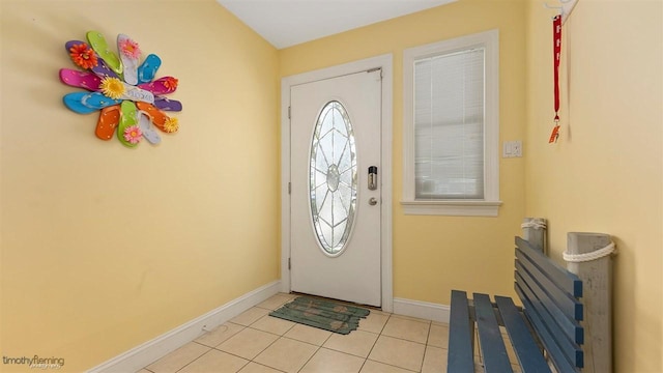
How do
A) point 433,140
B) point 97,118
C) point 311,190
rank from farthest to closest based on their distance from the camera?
point 311,190
point 433,140
point 97,118

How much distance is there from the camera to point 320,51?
272 cm

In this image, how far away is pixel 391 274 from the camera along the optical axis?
239 cm

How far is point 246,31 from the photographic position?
99.0 inches

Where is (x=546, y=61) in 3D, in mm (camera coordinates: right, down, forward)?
(1200, -697, 1518)

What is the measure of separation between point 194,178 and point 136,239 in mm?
559

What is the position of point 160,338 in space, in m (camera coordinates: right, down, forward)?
(-1.11, 0.98, 1.76)

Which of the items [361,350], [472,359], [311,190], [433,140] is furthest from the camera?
[311,190]

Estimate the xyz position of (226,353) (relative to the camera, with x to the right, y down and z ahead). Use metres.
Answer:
(-0.69, 1.10, 1.79)

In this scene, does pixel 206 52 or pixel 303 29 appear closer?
pixel 206 52

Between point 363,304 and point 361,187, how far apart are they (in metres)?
1.08

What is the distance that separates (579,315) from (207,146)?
2268 mm

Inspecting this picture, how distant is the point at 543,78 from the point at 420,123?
2.91 feet

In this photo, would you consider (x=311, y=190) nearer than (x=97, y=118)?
No

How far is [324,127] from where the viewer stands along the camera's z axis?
2717mm

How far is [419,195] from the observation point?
2.33 meters

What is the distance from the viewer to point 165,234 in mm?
1816

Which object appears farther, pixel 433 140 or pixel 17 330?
pixel 433 140

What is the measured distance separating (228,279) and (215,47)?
1919 millimetres

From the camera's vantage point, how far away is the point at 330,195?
105 inches

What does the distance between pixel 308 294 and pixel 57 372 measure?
1.83m

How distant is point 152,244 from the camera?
1.74 meters

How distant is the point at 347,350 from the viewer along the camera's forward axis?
183 cm
